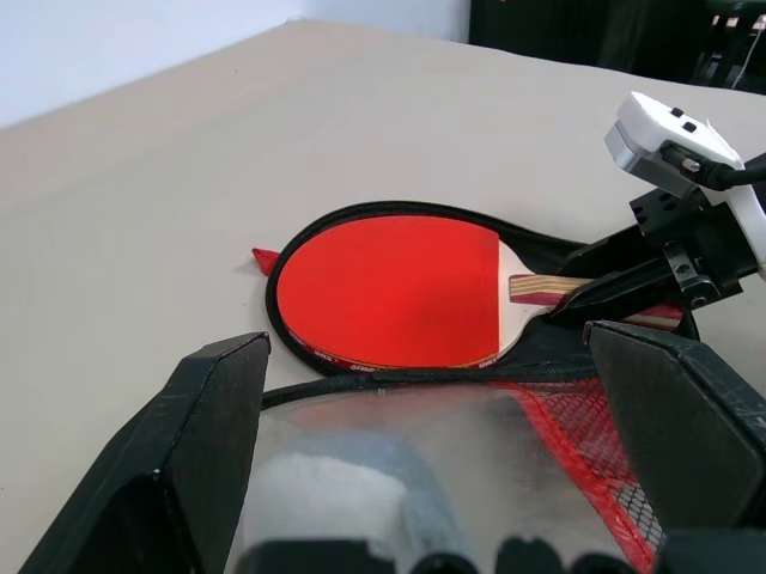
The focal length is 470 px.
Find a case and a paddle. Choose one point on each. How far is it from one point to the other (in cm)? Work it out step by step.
Case: pixel (559, 256), depth ≈ 32.5 cm
Paddle: pixel (390, 293), depth ≈ 29.8 cm
Difference across the image ≈ 12.1 cm
Depth difference = 32.5 − 29.8 = 2.7 cm
Total distance = √(difference across the image² + depth difference²) = √(12.1² + 2.7²) = 12.4 cm
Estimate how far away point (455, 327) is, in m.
0.277
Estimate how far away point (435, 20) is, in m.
1.101
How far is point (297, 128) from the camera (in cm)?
47.9
